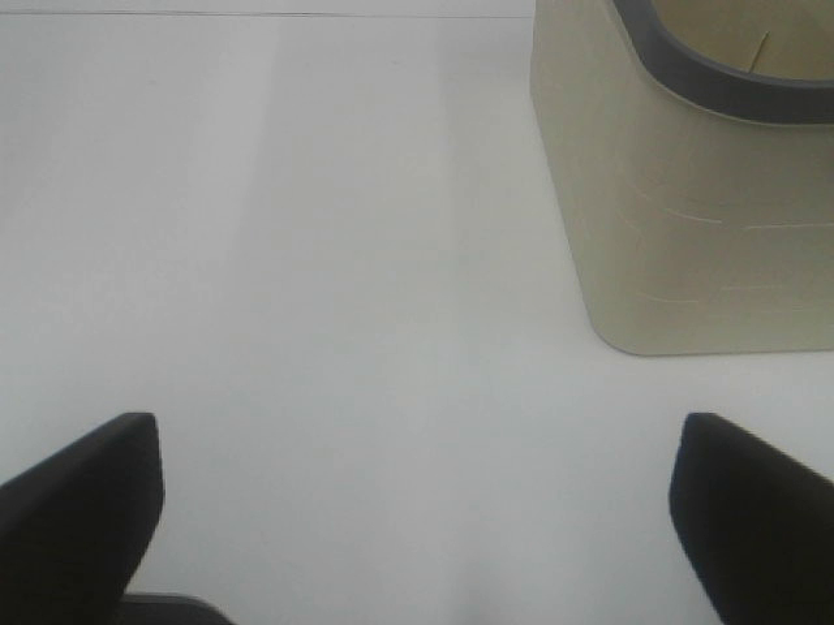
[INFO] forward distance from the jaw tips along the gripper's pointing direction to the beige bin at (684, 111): 17.3 cm.
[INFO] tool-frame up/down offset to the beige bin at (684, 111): Up 4.5 cm.
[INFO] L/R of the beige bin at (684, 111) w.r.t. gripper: Right.
